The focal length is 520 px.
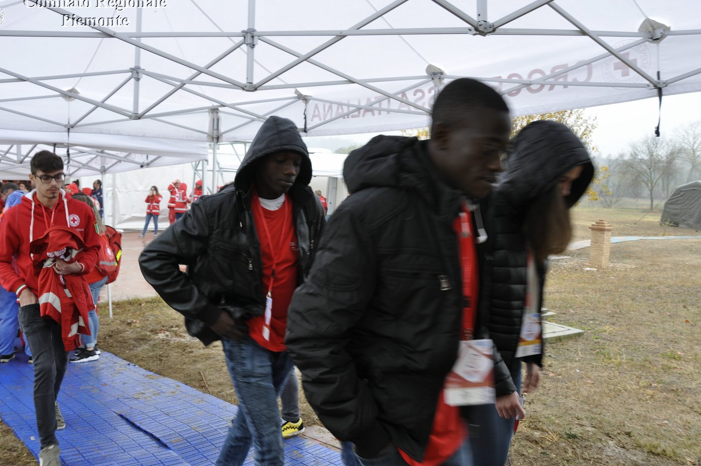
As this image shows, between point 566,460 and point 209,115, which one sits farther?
point 209,115

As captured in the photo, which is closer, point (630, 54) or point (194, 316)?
point (194, 316)

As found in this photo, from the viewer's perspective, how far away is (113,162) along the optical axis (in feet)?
57.9

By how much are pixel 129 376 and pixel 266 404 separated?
358 cm

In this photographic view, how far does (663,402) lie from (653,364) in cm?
136

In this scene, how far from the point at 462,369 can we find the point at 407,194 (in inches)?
22.5

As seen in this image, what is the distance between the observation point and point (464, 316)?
5.28 ft

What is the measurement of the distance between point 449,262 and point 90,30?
19.6ft

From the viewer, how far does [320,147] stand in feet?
88.4

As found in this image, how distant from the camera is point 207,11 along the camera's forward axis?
646cm

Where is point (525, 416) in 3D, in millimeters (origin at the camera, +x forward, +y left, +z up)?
(4515, -1536, -1601)

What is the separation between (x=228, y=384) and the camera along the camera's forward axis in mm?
5193

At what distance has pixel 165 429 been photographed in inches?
160

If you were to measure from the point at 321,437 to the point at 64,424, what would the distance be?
203cm

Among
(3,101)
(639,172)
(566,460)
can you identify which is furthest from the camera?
(639,172)

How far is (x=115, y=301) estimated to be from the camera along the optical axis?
9.08 meters

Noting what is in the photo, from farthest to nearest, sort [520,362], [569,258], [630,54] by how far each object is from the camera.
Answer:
[569,258], [630,54], [520,362]

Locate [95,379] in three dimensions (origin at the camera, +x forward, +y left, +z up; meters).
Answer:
(5.27, 2.58, -1.49)

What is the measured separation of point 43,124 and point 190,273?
25.2 ft

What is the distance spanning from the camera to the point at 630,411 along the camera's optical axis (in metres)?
4.70

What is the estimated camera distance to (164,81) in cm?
725

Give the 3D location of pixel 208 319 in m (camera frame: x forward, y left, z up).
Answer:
(2.50, 0.68, -0.42)

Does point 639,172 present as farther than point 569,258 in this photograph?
Yes
